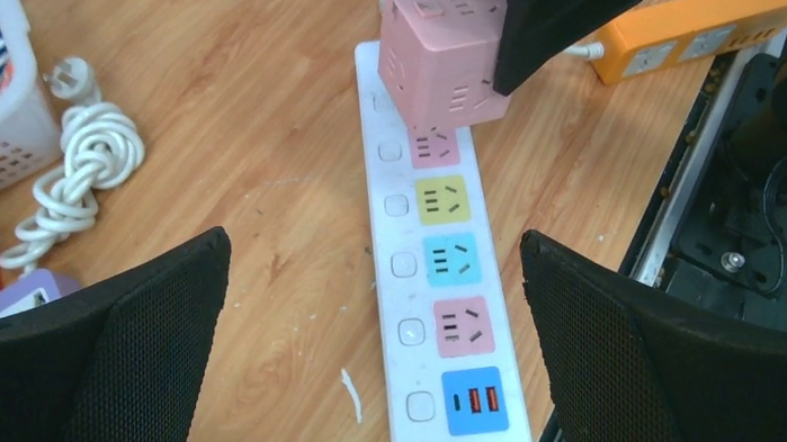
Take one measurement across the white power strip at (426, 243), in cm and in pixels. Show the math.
Physical size: about 7.6 cm
Edge pixels: (374, 249), (491, 237)
Size in the image = sqrt((491 - 374)^2 + (249 - 237)^2) = 118 px
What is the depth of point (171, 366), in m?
0.109
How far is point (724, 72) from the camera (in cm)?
39.6
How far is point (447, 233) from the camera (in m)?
0.319
